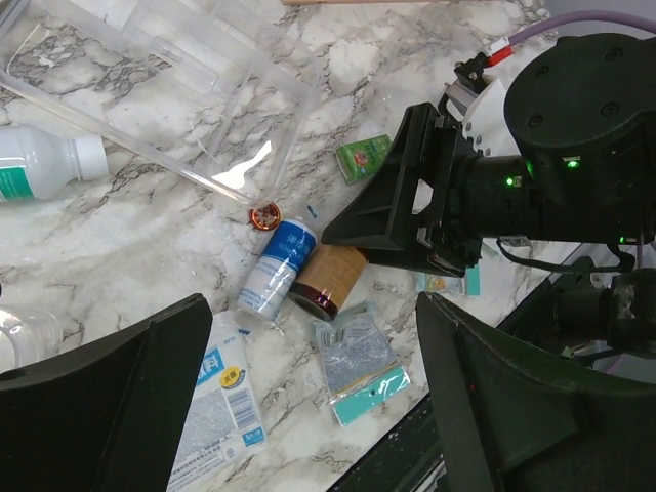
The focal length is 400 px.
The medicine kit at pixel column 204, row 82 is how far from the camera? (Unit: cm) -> 33.1
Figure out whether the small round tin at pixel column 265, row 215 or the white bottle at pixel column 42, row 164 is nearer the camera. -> white bottle
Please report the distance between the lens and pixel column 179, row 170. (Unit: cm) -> 31.4
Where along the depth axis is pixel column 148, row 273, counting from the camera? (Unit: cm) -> 29.5
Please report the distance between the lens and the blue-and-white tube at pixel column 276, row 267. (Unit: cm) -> 31.0
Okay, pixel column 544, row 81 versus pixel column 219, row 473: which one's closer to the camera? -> pixel column 544, row 81
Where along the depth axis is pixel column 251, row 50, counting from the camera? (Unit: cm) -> 35.3
